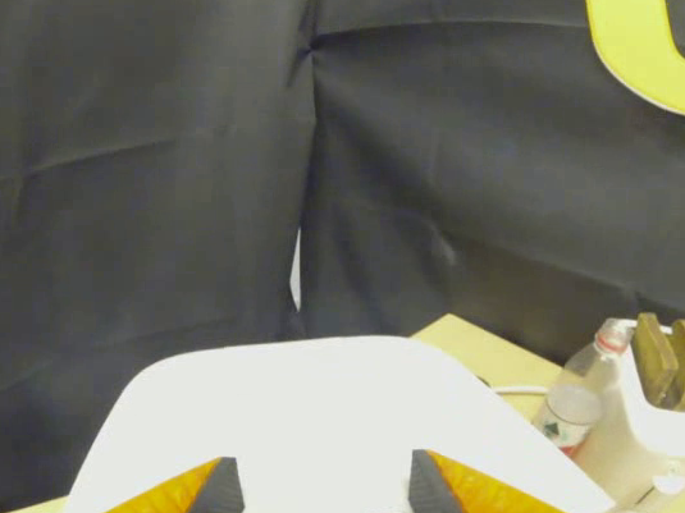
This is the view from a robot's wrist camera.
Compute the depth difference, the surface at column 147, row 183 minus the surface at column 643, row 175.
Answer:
Around 12.9 cm.
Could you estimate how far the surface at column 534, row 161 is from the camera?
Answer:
Around 43.4 cm.
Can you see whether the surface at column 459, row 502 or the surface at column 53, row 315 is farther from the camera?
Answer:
The surface at column 53, row 315.
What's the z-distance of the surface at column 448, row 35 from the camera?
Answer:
Around 44.6 cm.
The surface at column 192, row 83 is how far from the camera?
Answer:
Around 45.7 cm.
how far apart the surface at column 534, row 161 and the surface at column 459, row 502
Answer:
Around 44.0 cm.
